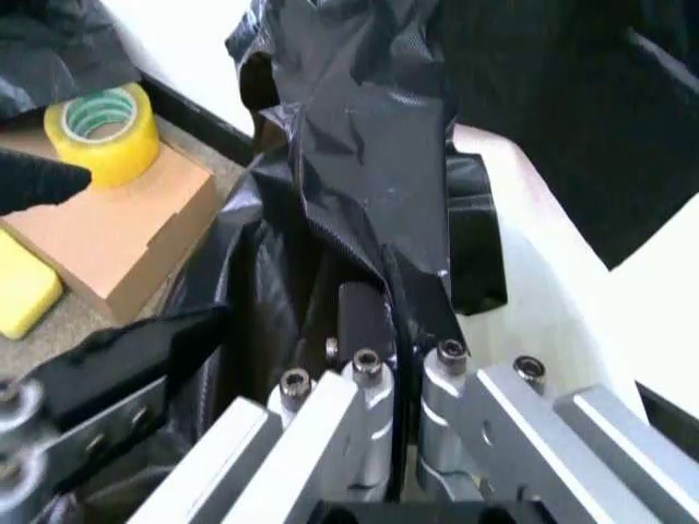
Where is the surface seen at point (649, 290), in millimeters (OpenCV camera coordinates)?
(336, 24, 386)

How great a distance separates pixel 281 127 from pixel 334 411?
104mm

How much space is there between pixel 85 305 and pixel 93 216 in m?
0.09

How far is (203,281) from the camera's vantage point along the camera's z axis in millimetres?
136

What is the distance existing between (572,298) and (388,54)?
0.593ft

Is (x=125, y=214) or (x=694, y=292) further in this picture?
(x=125, y=214)

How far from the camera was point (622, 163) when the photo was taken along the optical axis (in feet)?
0.92

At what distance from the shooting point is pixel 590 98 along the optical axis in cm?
28.9

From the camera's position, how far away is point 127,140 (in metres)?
0.45

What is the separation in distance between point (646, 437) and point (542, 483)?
0.02m

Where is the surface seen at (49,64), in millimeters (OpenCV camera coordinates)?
(-387, -194, 464)

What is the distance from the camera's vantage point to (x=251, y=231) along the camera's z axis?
0.15m

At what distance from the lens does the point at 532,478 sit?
0.07 metres

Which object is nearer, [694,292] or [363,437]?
[363,437]

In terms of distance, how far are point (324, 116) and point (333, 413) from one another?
0.314 feet

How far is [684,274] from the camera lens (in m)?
0.36

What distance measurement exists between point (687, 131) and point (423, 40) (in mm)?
211

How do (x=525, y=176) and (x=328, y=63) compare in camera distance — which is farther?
(x=525, y=176)

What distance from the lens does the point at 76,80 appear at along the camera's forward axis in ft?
1.54

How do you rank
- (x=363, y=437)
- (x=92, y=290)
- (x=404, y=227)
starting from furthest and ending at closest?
(x=92, y=290) → (x=404, y=227) → (x=363, y=437)

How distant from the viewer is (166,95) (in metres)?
0.58

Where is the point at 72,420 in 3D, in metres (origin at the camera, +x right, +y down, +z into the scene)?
(-0.061, 0.027, 0.080)

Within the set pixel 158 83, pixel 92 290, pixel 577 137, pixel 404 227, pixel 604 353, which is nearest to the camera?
pixel 404 227
